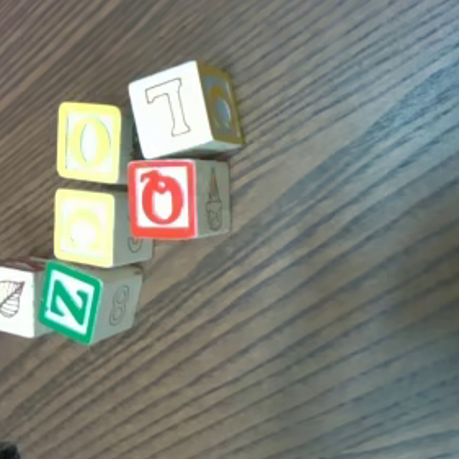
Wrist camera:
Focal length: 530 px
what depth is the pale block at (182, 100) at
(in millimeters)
191 millimeters

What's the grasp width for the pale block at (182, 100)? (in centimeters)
4.0 centimeters

